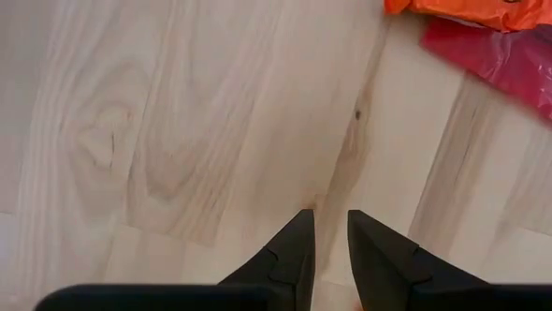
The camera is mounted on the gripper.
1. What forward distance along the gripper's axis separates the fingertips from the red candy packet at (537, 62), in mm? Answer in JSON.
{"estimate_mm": 54}
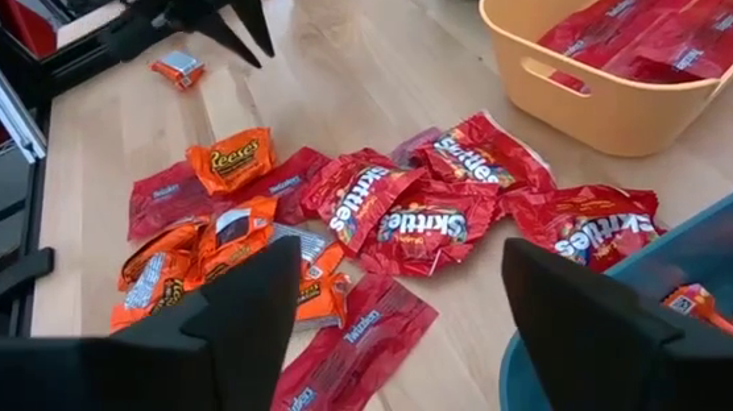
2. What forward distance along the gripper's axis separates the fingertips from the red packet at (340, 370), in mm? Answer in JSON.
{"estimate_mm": 93}
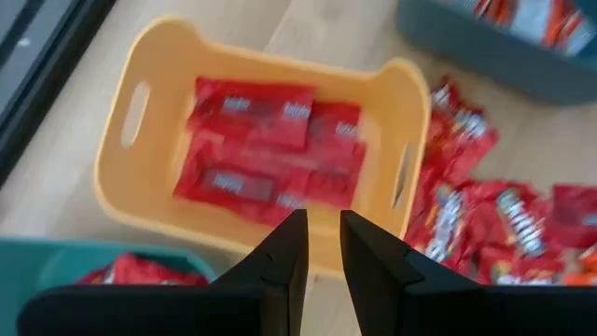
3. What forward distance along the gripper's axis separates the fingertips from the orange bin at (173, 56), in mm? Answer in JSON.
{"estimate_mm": 146}
